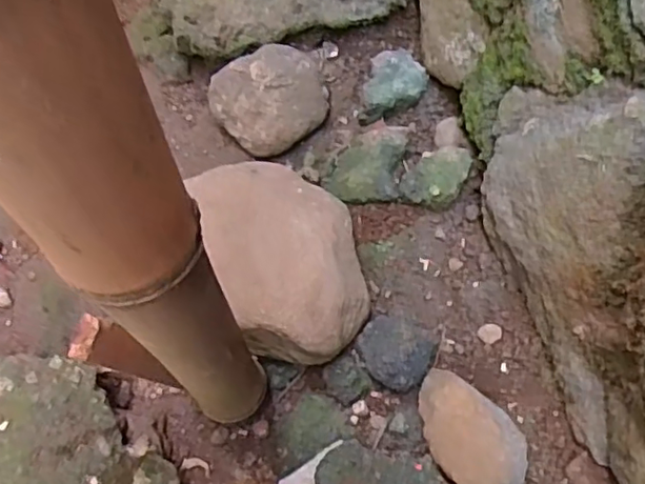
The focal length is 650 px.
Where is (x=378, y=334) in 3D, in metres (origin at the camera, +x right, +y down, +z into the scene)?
(0.053, 0.088, 0.621)

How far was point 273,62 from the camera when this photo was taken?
29.36 inches

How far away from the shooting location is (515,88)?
634mm

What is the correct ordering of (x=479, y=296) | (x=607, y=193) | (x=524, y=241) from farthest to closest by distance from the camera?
(x=479, y=296) → (x=524, y=241) → (x=607, y=193)

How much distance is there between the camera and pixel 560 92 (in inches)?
22.22

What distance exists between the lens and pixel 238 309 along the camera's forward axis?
0.595 metres

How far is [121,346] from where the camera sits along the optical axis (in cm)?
44.6

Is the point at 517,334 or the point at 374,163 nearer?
the point at 517,334

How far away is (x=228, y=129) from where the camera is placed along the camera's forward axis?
78.8cm

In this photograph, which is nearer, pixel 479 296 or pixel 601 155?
pixel 601 155

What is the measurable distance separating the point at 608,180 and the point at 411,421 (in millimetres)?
280

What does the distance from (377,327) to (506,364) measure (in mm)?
129

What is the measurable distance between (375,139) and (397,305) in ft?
0.654

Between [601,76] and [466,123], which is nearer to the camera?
[601,76]

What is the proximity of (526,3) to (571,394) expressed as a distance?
352mm

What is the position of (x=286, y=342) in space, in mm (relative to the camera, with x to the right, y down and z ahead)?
(-33, 93, 601)

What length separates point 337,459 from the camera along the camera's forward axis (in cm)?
57.4

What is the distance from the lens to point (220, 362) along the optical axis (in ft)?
1.438

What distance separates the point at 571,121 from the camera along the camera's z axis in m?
0.540

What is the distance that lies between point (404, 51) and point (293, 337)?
43.8 centimetres

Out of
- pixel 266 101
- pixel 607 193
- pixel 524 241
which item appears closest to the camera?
pixel 607 193

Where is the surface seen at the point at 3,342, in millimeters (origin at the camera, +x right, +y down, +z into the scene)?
(-332, 105, 675)

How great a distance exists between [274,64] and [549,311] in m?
0.405
